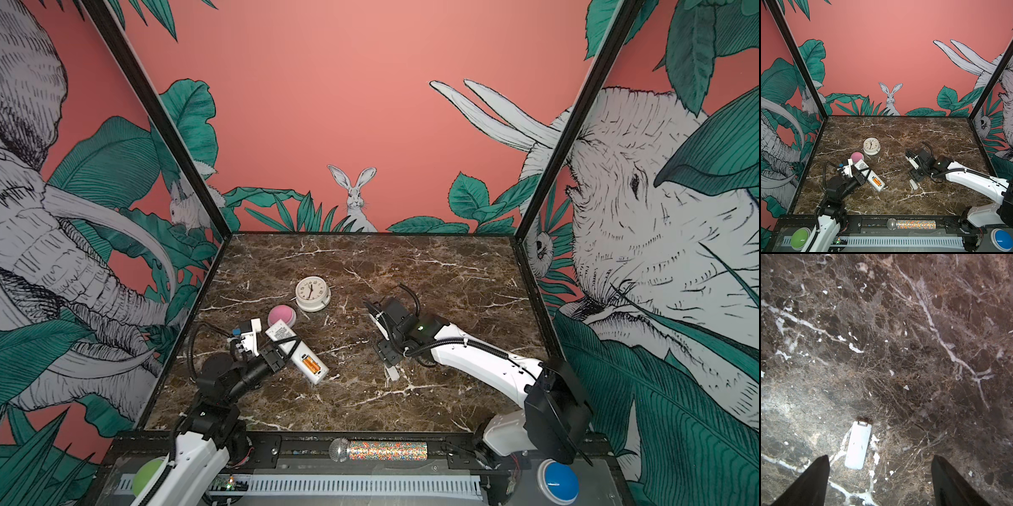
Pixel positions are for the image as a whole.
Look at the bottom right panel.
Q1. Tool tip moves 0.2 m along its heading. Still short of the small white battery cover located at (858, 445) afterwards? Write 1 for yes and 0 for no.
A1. 0

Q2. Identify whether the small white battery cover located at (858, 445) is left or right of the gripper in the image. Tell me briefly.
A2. Left, as far as I can tell.

